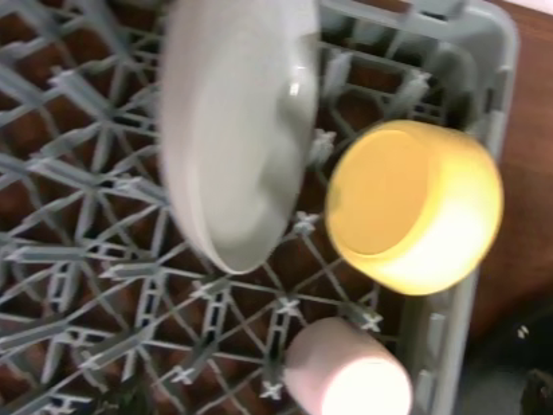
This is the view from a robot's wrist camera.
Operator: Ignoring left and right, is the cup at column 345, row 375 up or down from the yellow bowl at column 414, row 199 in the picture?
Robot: down
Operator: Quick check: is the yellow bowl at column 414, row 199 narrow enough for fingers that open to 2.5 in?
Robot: no
